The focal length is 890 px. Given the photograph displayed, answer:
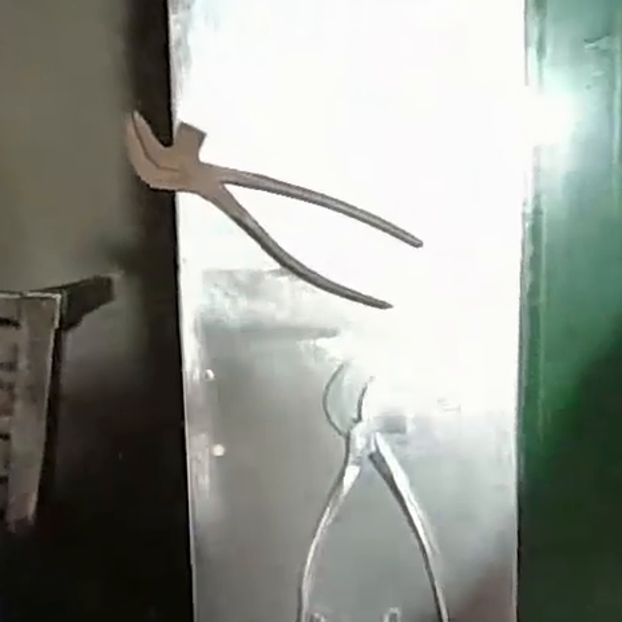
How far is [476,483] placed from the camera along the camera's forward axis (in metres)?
0.578

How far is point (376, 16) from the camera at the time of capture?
0.576 m

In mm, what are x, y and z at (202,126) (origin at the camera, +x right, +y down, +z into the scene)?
(-68, -116, 568)

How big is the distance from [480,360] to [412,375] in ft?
0.149

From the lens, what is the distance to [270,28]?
0.574m

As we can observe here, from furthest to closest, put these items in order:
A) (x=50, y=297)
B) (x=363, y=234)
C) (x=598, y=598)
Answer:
(x=50, y=297)
(x=598, y=598)
(x=363, y=234)

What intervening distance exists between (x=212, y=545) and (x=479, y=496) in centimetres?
18.1

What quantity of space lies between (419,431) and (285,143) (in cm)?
20.5

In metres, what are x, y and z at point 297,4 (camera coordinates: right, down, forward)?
(-0.008, -0.194, 0.574)

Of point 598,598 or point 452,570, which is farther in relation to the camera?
point 598,598

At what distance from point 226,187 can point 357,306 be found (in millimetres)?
113

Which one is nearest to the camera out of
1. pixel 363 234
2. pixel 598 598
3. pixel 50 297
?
pixel 363 234

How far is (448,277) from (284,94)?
0.157 metres

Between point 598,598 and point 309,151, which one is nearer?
point 309,151

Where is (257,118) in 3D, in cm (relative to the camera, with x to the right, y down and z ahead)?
(-3.4, -12.2, 57.4)

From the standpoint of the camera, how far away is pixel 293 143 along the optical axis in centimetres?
57.6

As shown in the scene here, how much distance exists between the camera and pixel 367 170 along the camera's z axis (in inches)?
22.73

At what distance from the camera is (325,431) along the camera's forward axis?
0.585m

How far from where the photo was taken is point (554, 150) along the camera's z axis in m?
0.590

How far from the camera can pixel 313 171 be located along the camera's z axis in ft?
1.889

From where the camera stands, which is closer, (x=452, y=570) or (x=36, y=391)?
(x=452, y=570)

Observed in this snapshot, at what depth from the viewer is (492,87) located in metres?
0.574

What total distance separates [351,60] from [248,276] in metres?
0.153
